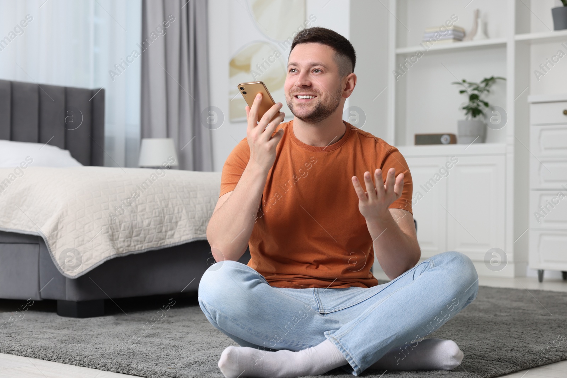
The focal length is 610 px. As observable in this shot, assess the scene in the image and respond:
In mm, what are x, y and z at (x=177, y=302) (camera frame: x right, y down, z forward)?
(-463, 495, 2676)

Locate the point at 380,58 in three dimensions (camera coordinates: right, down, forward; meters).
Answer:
(0.70, -0.95, 4.48)

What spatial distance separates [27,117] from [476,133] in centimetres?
297

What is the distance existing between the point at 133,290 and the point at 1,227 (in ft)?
1.79

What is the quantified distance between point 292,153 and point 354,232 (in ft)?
0.82

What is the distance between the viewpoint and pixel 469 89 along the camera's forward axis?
14.6ft

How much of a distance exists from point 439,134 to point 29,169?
2.85 metres

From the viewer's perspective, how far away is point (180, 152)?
4902 millimetres

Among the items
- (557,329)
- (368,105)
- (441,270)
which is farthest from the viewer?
(368,105)

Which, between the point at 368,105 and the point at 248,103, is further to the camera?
the point at 368,105

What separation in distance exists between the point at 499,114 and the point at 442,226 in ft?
2.83

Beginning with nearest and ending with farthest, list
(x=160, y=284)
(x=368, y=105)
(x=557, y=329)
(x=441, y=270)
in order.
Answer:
(x=441, y=270) → (x=557, y=329) → (x=160, y=284) → (x=368, y=105)

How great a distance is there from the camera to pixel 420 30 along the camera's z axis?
4.70 meters

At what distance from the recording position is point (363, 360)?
1.30 m

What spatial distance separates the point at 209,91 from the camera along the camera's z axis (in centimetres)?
511

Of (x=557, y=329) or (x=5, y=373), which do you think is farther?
(x=557, y=329)

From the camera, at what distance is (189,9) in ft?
16.4

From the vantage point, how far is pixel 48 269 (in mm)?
2258

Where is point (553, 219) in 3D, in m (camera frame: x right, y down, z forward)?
(1.61, 0.18, 3.67)

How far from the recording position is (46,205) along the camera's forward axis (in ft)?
7.34

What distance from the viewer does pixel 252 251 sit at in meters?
1.54

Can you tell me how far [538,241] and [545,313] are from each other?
140cm

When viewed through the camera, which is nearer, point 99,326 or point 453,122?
point 99,326
